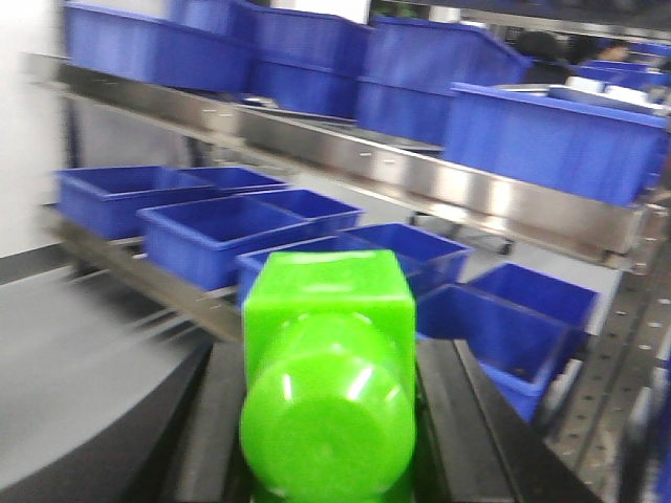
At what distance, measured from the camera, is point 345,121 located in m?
1.484

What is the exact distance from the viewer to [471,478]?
0.075m

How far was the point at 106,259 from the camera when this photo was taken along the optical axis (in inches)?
79.05

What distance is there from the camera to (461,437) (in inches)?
3.28

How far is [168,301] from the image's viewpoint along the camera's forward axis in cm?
181.6

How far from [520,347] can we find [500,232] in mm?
758

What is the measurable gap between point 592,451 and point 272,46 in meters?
1.325

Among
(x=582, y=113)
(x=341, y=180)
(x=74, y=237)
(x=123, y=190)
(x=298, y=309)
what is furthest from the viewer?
(x=123, y=190)

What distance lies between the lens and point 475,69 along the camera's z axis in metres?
1.286

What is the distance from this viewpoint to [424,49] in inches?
50.31

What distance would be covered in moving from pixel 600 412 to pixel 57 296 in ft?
7.364

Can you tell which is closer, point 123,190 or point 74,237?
point 74,237

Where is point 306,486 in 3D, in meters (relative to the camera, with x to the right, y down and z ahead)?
(-0.003, 0.042, 0.084)

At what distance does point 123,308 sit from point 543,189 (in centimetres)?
199.9

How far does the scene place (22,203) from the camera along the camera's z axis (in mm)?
2119

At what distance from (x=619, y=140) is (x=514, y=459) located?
0.920 metres

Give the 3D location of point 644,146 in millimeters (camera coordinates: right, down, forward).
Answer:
(516, -133, 840)

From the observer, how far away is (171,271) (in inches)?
71.16

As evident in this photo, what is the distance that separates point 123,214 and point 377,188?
131.2 cm

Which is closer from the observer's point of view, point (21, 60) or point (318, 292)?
point (318, 292)

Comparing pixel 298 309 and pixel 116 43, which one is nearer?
pixel 298 309

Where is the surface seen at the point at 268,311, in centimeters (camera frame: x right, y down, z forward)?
(-1.0, 1.5, 9.4)

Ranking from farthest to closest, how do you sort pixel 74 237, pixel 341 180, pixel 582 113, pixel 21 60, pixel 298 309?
pixel 74 237
pixel 21 60
pixel 341 180
pixel 582 113
pixel 298 309
